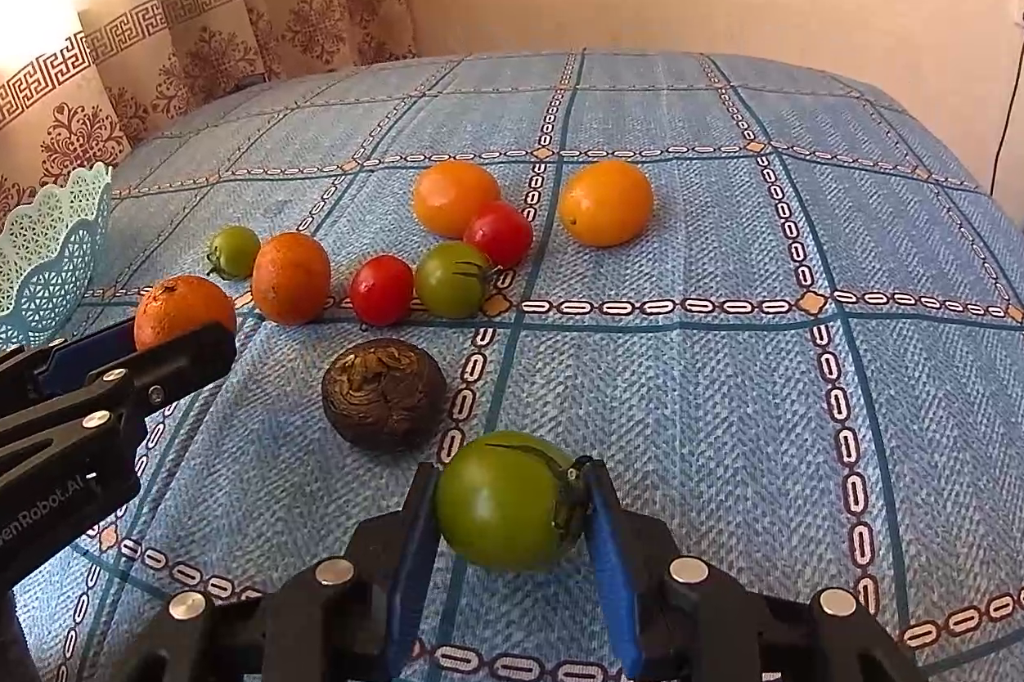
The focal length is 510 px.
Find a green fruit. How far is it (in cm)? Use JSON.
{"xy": [509, 507], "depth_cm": 9.8}
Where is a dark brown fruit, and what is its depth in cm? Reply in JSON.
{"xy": [382, 392], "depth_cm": 14.9}
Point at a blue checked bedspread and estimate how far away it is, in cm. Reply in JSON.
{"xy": [832, 366], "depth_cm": 15.2}
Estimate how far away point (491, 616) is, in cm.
12.0
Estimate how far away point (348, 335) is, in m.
0.198
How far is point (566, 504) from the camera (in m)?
0.099
